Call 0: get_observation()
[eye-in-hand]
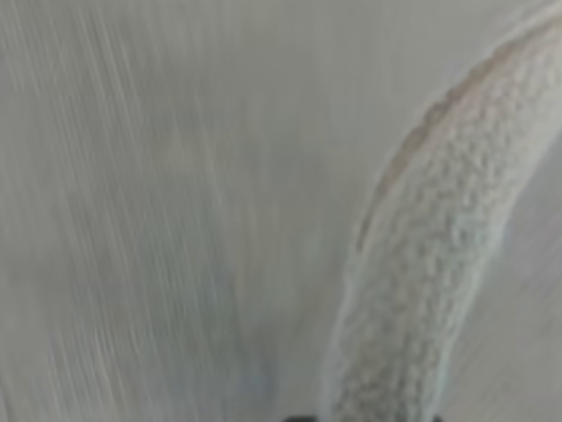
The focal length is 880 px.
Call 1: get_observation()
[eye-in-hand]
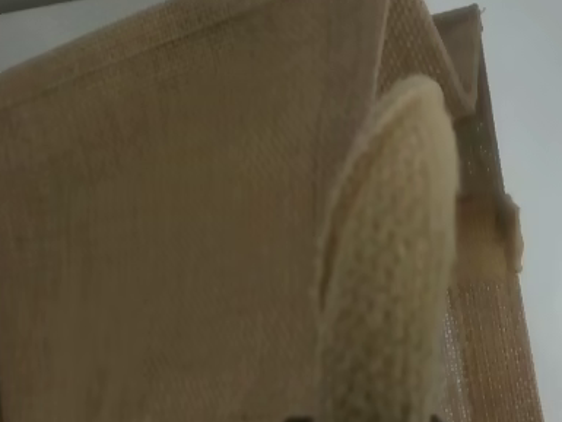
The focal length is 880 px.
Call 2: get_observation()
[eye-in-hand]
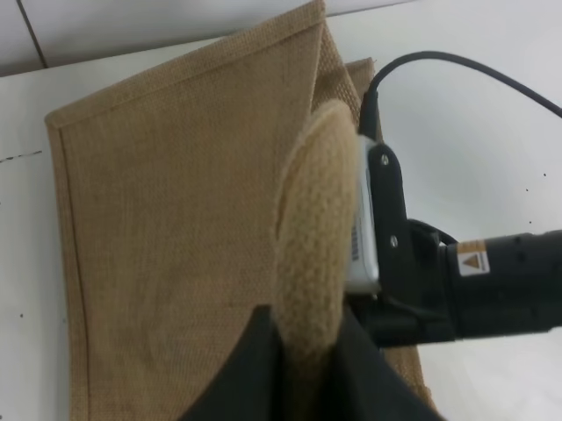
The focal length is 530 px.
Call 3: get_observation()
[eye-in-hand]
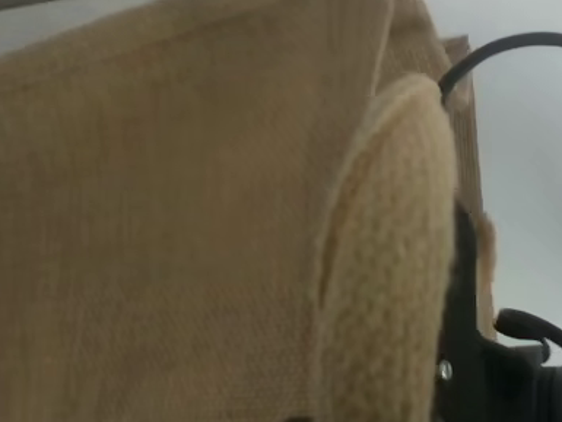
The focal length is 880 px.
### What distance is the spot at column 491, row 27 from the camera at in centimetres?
~45 cm

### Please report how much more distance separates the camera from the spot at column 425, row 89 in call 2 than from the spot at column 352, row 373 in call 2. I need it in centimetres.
~37 cm

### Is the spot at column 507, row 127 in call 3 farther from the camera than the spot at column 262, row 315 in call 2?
yes

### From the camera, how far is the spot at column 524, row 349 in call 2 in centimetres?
~43 cm

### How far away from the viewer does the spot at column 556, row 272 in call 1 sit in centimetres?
~41 cm

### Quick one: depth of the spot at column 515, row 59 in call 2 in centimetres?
~50 cm

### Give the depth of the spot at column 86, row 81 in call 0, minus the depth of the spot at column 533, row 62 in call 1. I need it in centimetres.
-26 cm

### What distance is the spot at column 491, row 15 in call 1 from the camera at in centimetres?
~44 cm

